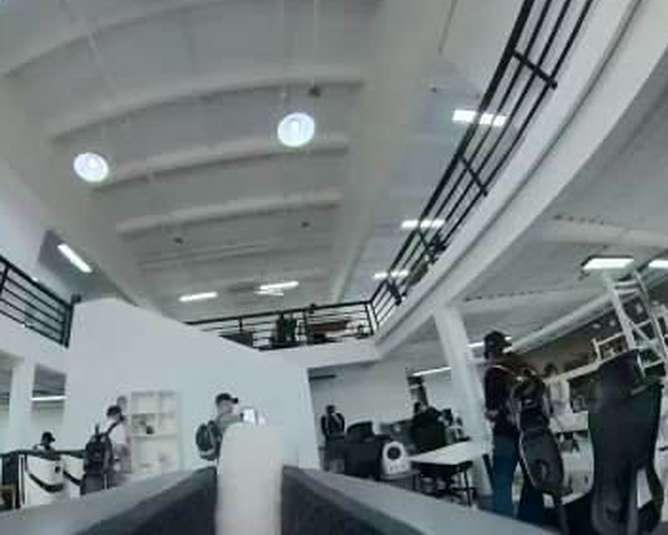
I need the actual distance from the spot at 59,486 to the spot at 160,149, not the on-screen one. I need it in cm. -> 546 centimetres.
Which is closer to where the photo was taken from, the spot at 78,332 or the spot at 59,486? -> The spot at 59,486.
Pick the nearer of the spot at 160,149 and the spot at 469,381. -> The spot at 469,381.
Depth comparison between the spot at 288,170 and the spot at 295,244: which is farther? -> The spot at 295,244.
